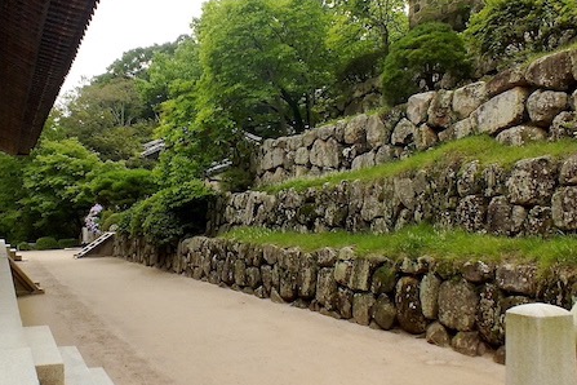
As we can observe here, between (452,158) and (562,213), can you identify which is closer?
(562,213)

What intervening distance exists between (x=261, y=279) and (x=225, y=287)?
6.77 ft

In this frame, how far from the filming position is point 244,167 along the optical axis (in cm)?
1776

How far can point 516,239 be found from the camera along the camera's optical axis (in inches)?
294

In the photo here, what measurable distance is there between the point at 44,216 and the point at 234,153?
55.2 feet

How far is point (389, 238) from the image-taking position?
955 cm

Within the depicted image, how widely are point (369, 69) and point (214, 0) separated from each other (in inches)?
211

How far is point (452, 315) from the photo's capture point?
7.51 metres

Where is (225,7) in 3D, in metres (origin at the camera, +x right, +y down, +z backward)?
(-1.65, -4.86, -16.75)

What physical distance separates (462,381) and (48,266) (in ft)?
57.7

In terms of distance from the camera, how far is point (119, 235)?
25048 millimetres

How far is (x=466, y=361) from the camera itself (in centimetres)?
698

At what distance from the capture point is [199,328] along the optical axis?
954 centimetres

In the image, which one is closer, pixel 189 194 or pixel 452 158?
pixel 452 158

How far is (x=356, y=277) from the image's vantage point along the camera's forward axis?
30.7 ft

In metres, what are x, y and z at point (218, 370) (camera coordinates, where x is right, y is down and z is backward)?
(-0.75, 1.85, -6.98)

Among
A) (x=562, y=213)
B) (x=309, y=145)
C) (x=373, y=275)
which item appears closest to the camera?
(x=562, y=213)

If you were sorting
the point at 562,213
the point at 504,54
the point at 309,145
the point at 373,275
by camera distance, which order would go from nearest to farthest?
the point at 562,213, the point at 373,275, the point at 504,54, the point at 309,145

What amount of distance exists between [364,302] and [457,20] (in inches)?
309

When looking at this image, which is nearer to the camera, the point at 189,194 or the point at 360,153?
the point at 360,153

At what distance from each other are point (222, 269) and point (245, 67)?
5219 millimetres

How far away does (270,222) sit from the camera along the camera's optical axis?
47.0ft

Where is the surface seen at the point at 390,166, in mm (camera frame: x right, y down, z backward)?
(1632, -451, -11015)
